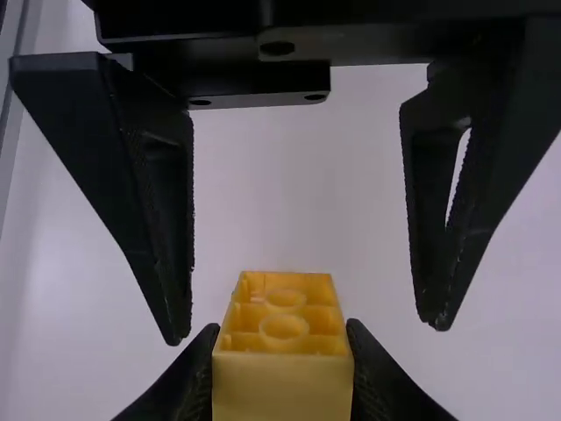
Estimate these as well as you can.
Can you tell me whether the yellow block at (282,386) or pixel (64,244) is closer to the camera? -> The yellow block at (282,386)
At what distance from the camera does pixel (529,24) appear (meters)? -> 0.064 m
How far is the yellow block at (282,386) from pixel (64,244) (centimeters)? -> 31.2 cm
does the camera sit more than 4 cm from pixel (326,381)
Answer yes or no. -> Yes
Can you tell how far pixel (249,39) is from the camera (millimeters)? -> 80 mm
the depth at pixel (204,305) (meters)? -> 0.292 m
